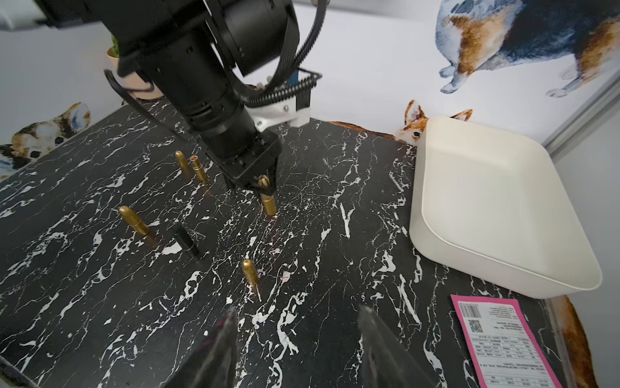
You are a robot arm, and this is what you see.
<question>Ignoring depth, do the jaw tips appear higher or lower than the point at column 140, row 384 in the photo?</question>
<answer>Higher</answer>
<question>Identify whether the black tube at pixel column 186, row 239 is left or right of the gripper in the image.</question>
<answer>left</answer>
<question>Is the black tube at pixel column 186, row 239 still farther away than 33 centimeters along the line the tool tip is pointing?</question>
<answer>No</answer>
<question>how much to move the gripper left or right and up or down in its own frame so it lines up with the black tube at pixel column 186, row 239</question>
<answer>Left: 18.9 centimeters / down: 12.9 centimeters</answer>
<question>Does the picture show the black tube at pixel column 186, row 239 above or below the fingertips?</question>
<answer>Above</answer>
